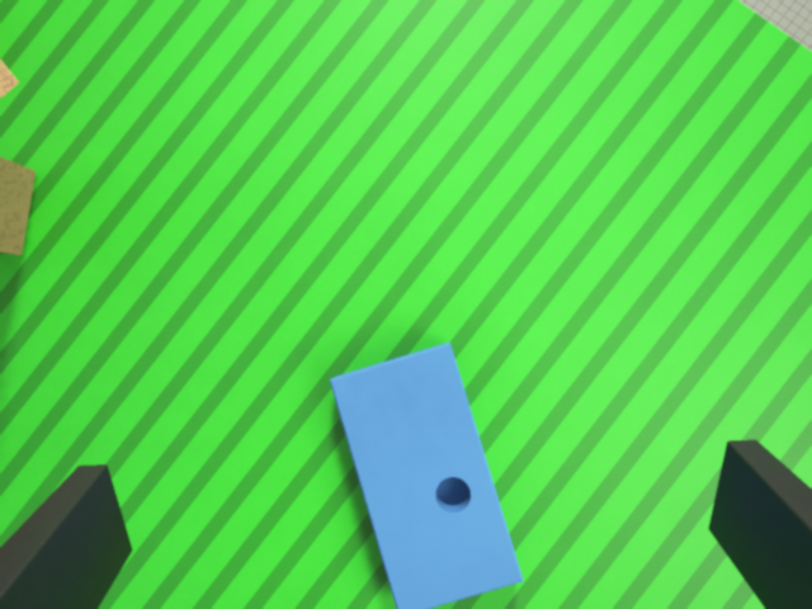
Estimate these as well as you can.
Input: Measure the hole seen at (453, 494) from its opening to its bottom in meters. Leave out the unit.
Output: 0.006
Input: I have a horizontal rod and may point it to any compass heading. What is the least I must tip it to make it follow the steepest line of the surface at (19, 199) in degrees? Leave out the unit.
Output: 90
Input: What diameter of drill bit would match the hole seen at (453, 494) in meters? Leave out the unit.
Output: 0.009
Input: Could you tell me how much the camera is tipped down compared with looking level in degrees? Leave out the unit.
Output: 86
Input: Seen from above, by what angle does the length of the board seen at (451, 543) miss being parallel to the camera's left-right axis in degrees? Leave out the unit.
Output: 73
